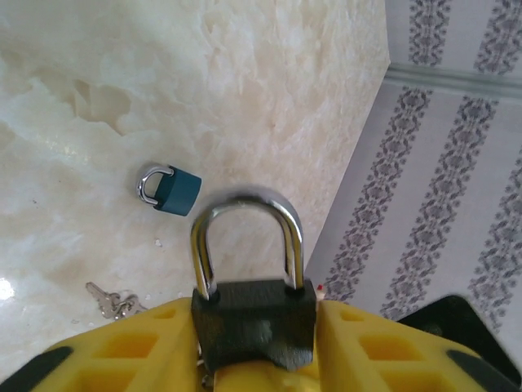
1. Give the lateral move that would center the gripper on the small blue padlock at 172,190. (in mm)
left 68
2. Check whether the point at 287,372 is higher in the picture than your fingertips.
no
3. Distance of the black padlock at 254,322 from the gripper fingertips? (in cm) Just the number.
1.4
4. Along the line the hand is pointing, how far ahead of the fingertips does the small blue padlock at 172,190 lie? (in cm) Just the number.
16.3
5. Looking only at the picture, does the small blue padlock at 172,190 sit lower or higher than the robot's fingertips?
higher
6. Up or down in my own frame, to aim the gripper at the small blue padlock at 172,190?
down
